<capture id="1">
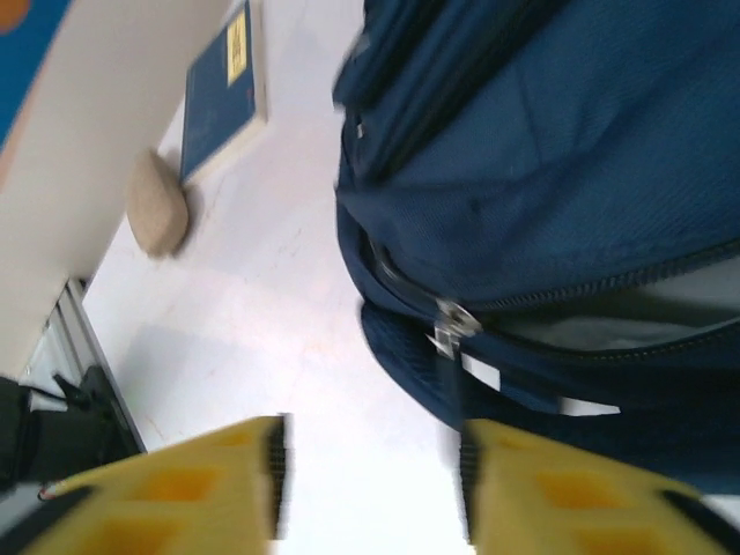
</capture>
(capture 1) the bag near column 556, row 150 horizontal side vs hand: Right.
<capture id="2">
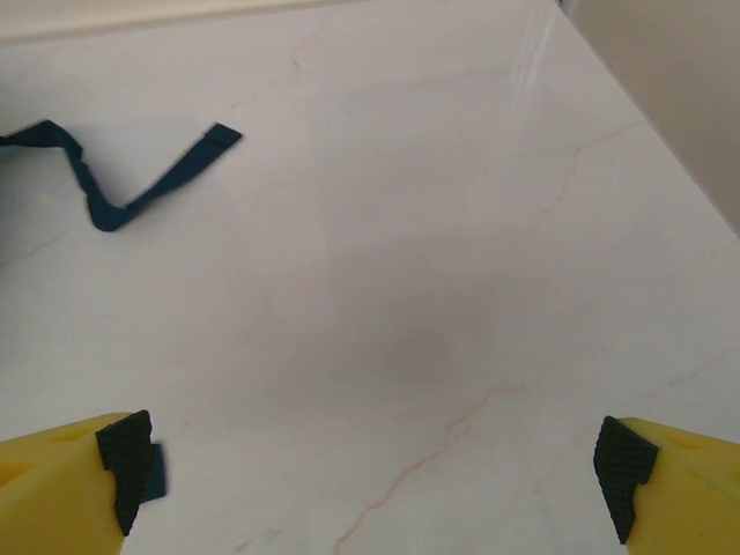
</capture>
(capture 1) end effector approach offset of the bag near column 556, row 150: 3.7 inches.
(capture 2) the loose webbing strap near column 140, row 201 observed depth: 11.2 inches.
